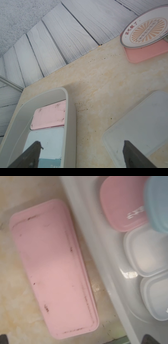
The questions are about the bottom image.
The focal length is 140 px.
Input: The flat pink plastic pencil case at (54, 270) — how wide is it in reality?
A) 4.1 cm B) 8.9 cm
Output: B
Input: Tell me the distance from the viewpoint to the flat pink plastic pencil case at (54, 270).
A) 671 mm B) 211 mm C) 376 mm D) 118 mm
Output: B
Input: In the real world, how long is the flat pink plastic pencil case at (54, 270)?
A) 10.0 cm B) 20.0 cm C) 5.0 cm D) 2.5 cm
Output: B
